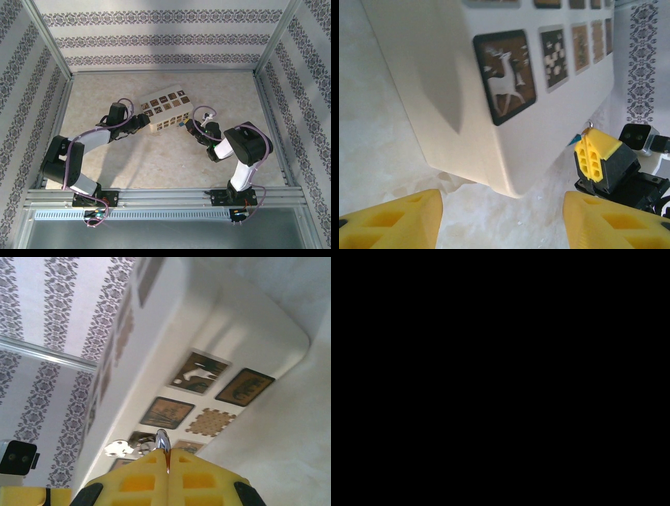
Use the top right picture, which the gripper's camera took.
Hey, is the hand aimed at the cream box located at <442, 78> to within about 4 cm? no
